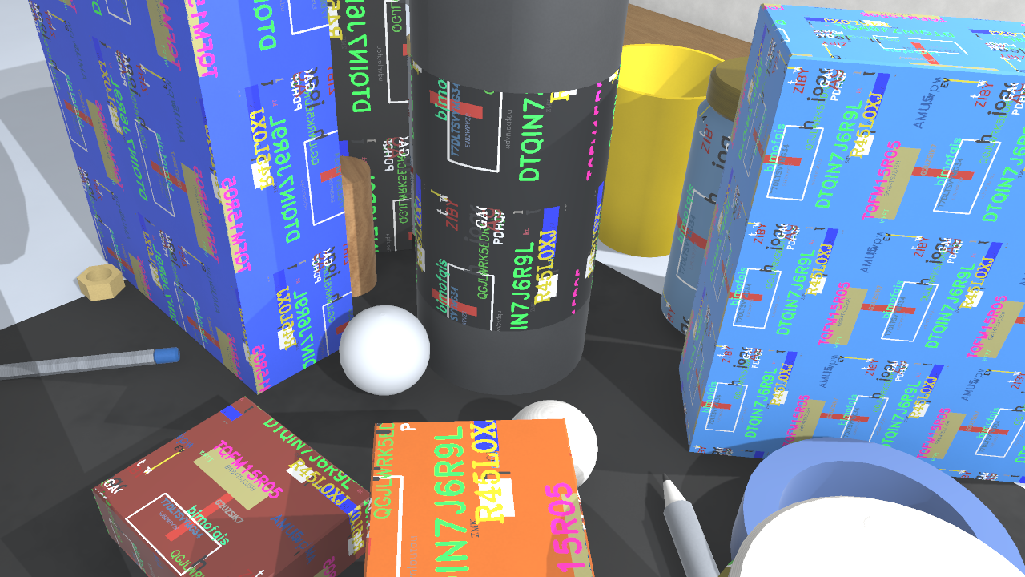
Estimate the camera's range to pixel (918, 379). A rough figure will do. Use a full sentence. Pixel (918, 379) has a depth from the camera of 34 centimetres.
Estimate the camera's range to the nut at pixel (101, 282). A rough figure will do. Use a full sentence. The nut at pixel (101, 282) has a depth from the camera of 44 centimetres.
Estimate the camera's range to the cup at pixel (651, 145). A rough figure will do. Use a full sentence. The cup at pixel (651, 145) has a depth from the camera of 45 centimetres.
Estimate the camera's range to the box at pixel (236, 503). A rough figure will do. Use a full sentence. The box at pixel (236, 503) has a depth from the camera of 30 centimetres.
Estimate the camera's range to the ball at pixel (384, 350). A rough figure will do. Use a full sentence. The ball at pixel (384, 350) has a depth from the camera of 37 centimetres.
